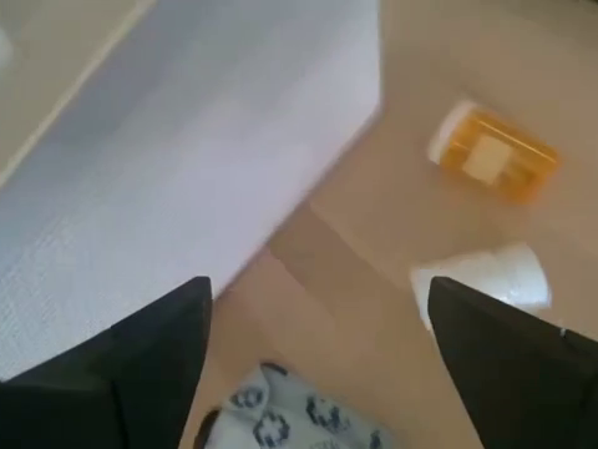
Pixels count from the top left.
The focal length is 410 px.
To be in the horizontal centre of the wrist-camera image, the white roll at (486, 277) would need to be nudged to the left.
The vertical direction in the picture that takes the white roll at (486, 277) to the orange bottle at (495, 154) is up.
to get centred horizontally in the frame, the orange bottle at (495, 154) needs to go left.
